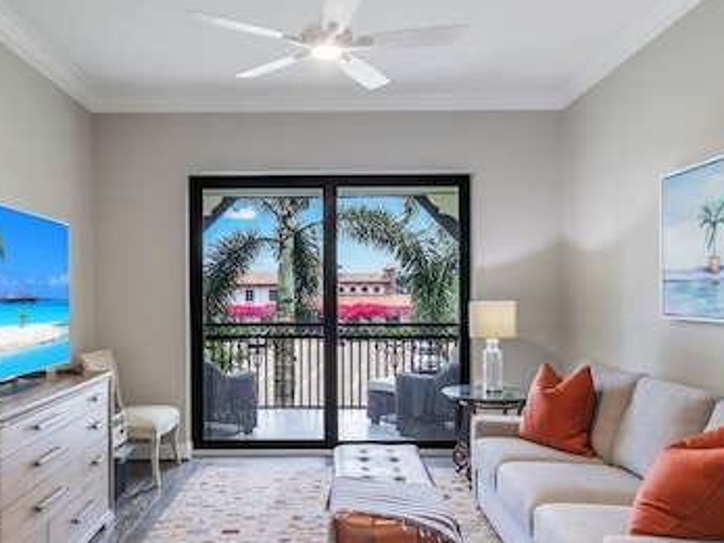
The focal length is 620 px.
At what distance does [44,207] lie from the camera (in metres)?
4.01

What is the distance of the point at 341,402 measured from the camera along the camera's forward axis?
5.20 metres

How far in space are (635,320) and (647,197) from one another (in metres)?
0.75

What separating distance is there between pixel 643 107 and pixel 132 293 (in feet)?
12.8

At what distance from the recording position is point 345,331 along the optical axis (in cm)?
518

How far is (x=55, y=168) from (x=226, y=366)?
80.6 inches

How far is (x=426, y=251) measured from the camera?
208 inches

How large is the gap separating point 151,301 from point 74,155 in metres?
1.26

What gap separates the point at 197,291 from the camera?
16.6 feet

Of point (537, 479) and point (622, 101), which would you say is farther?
point (622, 101)

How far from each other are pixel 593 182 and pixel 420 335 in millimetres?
1775

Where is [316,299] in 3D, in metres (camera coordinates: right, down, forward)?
(-0.40, 0.25, 5.18)

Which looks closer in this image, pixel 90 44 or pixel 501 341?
pixel 90 44

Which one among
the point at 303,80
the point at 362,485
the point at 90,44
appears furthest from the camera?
the point at 303,80

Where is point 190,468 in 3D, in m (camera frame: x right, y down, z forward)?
(-1.33, 1.54, 4.63)

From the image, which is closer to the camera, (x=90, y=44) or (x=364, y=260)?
(x=90, y=44)

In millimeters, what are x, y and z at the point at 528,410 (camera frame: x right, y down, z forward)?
(976, 827, 3687)

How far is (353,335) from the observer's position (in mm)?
5199

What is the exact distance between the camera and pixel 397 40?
9.91 feet

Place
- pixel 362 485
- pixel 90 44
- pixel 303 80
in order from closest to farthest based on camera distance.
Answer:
pixel 362 485, pixel 90 44, pixel 303 80

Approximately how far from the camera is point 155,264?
497cm

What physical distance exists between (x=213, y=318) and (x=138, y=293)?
25.4 inches

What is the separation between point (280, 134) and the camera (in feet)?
16.6
